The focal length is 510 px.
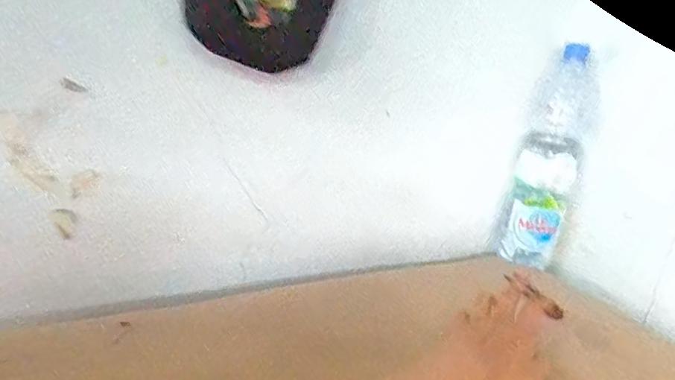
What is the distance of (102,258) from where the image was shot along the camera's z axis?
0.66 meters

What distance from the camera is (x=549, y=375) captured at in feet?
1.54

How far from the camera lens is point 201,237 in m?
0.69

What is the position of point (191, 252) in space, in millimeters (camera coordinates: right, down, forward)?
(-201, 86, 702)

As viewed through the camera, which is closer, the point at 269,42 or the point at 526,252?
the point at 269,42

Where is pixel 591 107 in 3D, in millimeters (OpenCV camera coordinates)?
(360, -116, 718)

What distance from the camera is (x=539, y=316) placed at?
1.744ft

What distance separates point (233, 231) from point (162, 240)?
94 millimetres

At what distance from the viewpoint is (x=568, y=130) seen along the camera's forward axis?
0.72 metres

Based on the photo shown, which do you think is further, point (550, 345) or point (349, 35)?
point (349, 35)

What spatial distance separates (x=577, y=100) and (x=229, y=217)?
0.51 metres

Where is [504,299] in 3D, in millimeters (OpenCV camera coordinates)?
(175, 115, 533)

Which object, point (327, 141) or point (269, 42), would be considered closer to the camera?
point (269, 42)

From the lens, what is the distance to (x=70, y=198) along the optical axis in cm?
58.0

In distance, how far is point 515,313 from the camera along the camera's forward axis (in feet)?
1.70

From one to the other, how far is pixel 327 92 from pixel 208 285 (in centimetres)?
31.8

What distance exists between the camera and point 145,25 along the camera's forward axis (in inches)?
19.86

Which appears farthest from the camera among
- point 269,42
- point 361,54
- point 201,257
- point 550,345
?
point 201,257

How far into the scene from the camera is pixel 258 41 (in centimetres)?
55.8

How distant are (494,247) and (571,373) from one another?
0.31 metres

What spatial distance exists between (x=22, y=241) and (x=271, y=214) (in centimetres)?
30.1

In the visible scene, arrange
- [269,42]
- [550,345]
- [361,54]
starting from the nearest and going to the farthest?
[550,345] → [269,42] → [361,54]

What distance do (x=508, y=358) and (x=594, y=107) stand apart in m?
0.42
